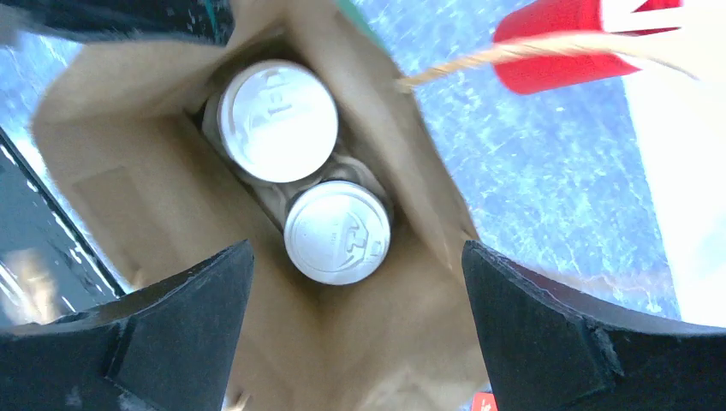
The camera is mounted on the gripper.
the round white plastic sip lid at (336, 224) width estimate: 8.5 cm
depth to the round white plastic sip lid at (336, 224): 29.9 cm
